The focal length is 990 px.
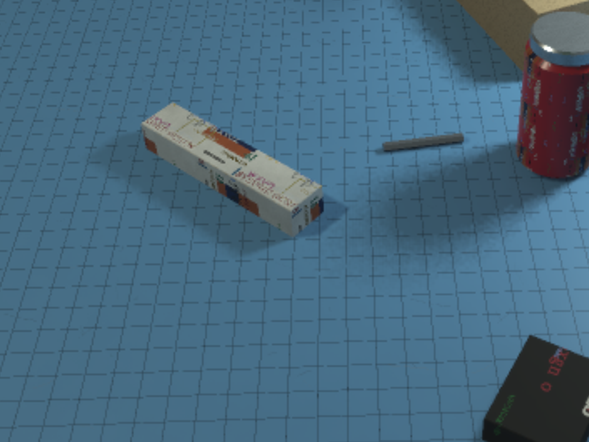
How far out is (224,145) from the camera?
94.1 cm

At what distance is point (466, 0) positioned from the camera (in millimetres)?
1122

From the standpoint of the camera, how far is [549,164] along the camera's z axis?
2.971 feet

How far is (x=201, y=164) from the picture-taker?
0.937 meters

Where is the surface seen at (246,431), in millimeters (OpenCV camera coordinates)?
(-36, 157, 759)

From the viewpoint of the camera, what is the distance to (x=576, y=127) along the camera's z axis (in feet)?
2.862

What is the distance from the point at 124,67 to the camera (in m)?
1.102

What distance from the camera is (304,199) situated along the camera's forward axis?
2.892 ft

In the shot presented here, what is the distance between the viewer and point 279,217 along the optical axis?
0.891 metres

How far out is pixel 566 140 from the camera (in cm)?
88.2
